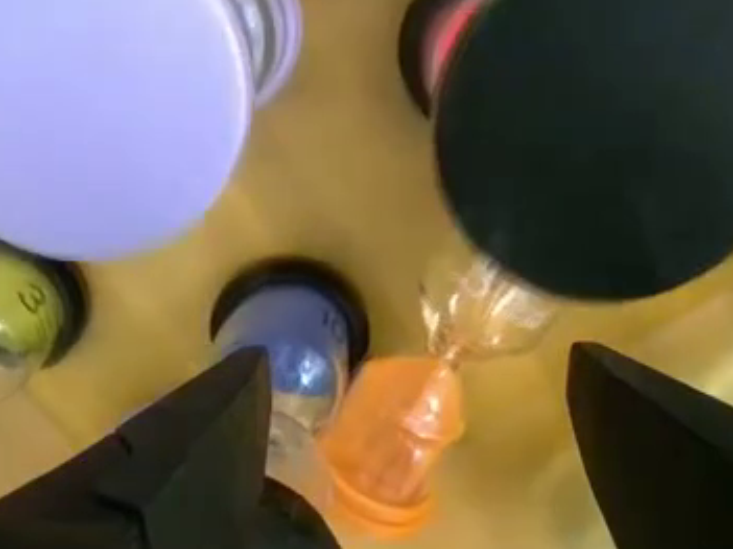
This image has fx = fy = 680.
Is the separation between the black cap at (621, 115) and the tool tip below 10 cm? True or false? true
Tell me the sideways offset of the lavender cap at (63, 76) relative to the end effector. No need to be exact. Roughly 4 cm to the left for the lavender cap at (63, 76).
